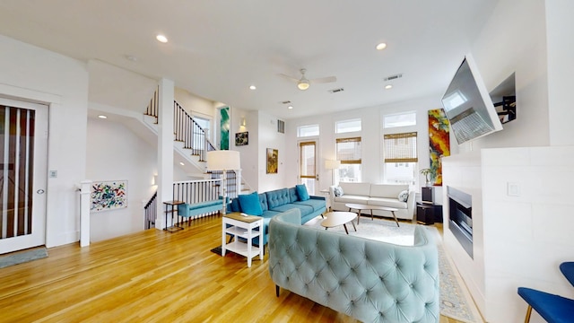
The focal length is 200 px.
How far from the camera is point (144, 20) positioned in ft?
8.36

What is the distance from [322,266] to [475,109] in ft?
7.17

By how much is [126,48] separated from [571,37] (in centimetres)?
510

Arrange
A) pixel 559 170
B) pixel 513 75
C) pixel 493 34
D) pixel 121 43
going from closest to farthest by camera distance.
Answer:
pixel 559 170 < pixel 513 75 < pixel 493 34 < pixel 121 43

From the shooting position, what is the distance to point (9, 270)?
8.36ft

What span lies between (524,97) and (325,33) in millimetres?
2288

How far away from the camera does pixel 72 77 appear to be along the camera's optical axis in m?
3.51

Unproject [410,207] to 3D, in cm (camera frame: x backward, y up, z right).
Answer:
(-493, -113, 302)

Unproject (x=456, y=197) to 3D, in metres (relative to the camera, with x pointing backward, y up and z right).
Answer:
(-2.75, -0.50, 2.31)

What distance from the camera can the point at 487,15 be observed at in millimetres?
2494

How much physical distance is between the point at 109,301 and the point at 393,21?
4496mm

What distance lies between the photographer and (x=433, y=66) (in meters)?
3.77

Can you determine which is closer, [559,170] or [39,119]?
[559,170]

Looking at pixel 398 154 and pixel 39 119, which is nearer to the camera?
pixel 39 119

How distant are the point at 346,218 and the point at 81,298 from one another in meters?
3.68

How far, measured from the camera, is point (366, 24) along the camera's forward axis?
8.66 feet

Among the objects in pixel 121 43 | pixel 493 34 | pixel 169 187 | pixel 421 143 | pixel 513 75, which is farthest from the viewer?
pixel 421 143

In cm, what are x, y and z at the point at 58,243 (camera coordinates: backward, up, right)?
(-334, -136, -379)

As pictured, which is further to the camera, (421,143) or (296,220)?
(421,143)

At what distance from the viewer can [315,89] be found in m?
4.86

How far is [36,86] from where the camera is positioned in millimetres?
3178

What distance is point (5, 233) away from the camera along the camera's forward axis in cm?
304

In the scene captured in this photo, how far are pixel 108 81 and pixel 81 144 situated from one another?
131 centimetres
